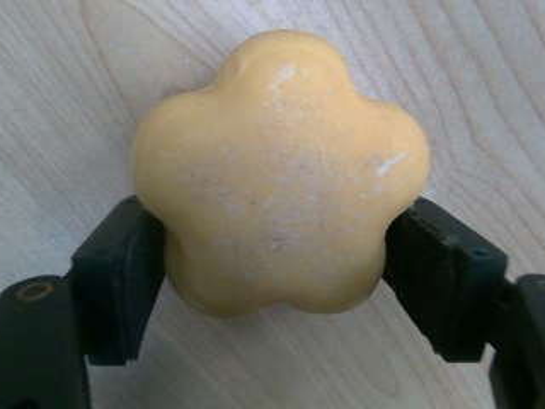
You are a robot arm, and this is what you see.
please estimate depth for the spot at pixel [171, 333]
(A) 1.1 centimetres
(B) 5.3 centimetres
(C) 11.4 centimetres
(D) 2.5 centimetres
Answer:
(C)
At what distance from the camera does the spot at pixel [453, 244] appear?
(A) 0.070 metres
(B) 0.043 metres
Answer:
(A)
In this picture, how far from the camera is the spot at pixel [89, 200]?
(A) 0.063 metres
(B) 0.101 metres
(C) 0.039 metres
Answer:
(B)
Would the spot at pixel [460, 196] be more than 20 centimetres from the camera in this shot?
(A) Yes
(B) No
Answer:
(B)
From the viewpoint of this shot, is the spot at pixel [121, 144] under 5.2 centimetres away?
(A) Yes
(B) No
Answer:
(B)
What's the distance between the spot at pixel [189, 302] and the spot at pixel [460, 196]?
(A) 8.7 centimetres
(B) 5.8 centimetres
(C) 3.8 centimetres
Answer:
(A)
